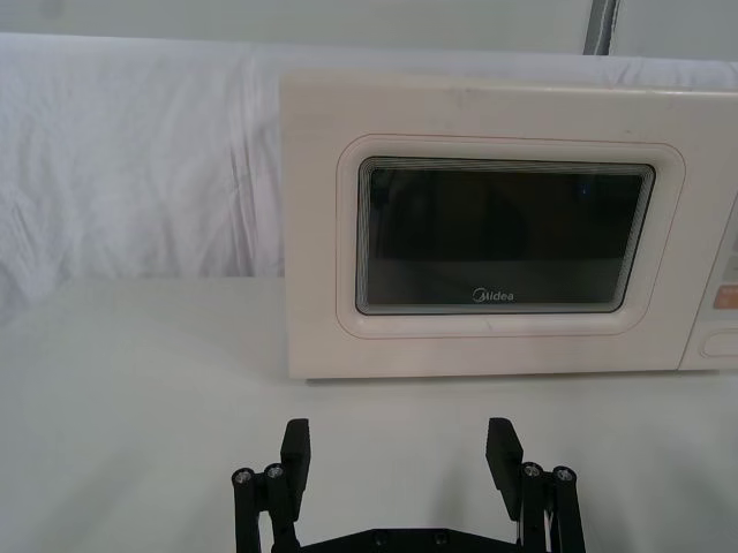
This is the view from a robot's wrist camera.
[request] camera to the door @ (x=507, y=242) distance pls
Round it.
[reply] 36 centimeters.
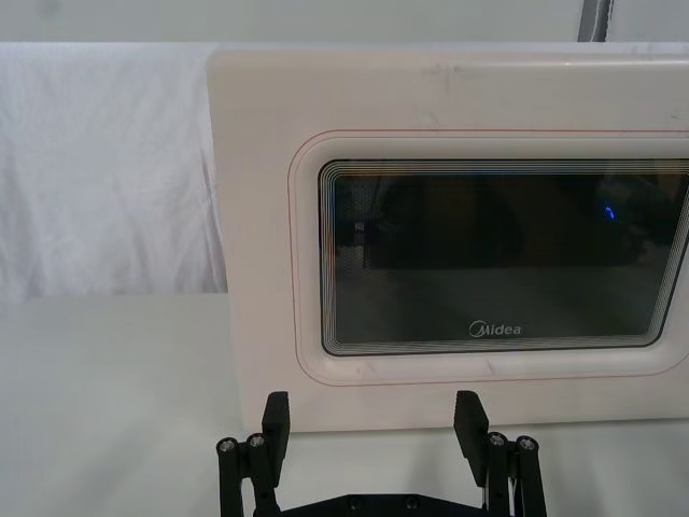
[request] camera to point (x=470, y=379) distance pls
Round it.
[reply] 29 centimeters.
